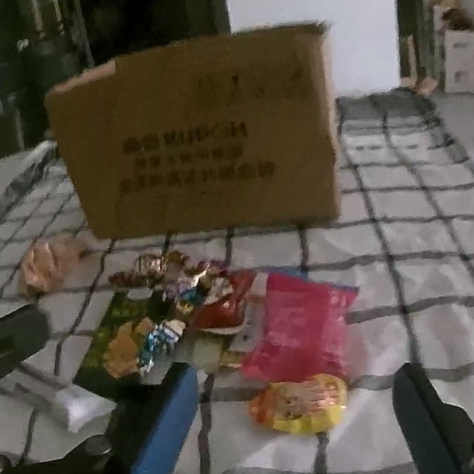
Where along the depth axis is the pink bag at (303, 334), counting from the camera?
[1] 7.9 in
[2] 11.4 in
[1] 7.9 in
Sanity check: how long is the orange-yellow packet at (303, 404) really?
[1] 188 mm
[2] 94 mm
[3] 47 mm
[3] 47 mm
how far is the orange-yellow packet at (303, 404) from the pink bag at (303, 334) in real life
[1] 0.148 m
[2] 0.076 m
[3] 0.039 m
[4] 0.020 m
[3] 0.039 m
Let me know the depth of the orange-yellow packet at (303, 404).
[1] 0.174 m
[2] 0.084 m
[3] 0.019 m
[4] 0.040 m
[1] 0.174 m
